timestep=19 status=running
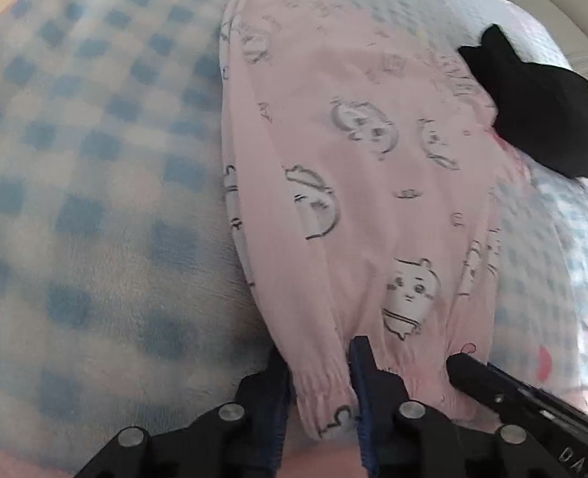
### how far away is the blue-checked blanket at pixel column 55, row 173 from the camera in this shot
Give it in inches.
3.6

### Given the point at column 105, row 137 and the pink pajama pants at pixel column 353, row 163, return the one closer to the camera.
point at column 105, row 137

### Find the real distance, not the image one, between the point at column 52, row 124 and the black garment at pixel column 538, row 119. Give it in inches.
21.6

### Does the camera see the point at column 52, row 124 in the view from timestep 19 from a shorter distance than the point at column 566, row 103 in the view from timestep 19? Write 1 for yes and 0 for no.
1

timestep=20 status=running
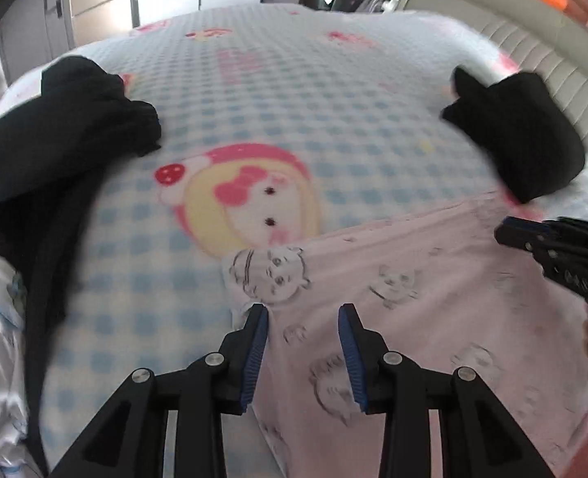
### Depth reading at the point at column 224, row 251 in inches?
6.2

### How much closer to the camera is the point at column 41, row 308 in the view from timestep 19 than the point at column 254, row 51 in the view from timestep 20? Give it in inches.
11.6

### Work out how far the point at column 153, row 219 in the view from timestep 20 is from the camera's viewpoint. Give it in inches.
6.5

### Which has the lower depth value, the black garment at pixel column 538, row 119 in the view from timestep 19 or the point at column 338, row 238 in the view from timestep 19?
point at column 338, row 238 in the view from timestep 19

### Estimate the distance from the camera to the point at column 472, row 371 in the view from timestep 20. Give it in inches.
2.4

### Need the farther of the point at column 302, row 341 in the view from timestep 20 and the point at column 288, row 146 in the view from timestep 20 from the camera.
point at column 288, row 146 in the view from timestep 20

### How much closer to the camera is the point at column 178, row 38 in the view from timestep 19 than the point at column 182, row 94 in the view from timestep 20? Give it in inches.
5.2

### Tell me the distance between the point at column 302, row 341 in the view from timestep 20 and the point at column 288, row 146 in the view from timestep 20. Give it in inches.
6.6

